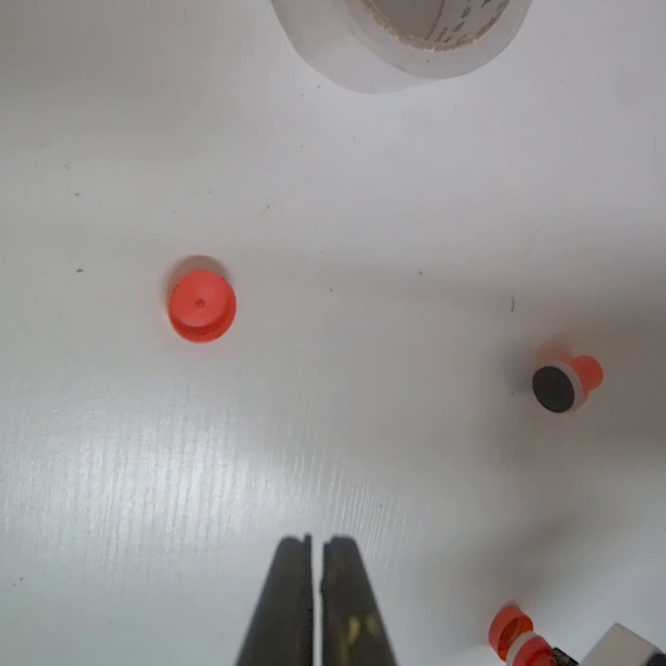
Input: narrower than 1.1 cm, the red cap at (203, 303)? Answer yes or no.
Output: no
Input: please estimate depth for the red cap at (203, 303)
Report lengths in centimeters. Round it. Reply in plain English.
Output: Around 22 cm.
